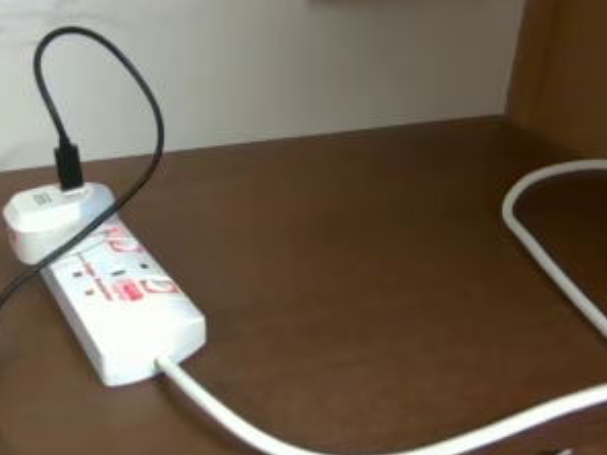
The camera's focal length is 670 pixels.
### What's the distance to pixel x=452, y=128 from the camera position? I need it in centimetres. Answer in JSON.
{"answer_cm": 71.3}

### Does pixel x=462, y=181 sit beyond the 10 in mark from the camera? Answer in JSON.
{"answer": true}

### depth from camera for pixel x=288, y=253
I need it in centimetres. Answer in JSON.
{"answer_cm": 47.4}

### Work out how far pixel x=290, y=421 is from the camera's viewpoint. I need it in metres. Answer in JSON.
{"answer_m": 0.335}

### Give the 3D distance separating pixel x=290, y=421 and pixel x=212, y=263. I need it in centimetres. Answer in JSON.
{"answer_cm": 15.0}

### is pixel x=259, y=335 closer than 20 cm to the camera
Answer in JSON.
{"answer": false}

